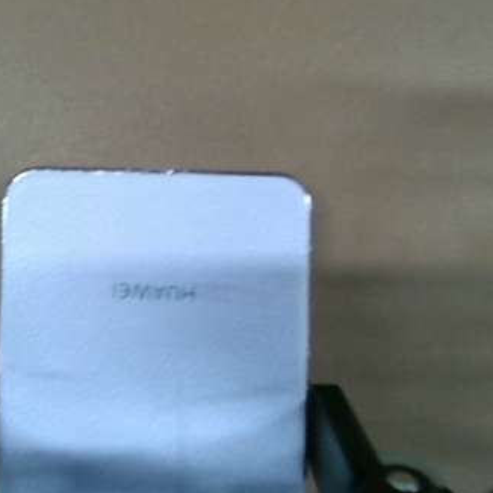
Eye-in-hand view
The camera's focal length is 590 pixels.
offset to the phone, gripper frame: Right by 0cm, up by 2cm, back by 2cm.
